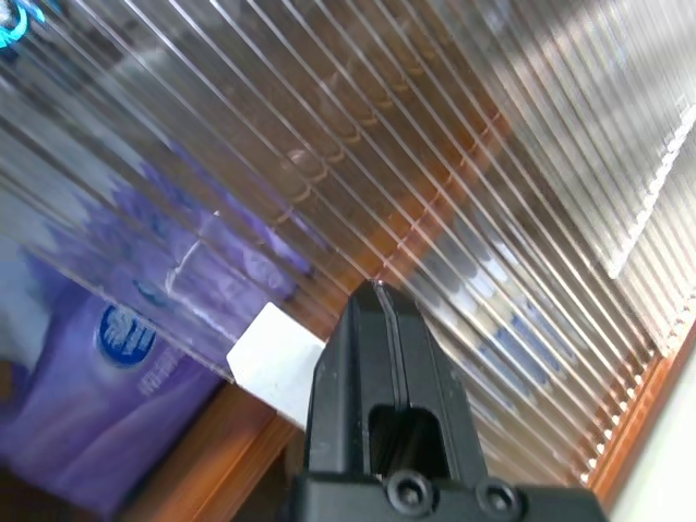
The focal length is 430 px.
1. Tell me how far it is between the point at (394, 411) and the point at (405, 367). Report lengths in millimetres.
Approximately 8 mm.
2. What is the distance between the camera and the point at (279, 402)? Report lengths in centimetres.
About 9.2 cm.
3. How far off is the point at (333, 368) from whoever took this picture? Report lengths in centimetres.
7.4 cm or so.
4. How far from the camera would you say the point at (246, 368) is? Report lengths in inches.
Its depth is about 3.7 in.
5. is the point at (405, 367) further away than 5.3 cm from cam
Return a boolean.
true
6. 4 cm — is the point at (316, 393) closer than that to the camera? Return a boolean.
false
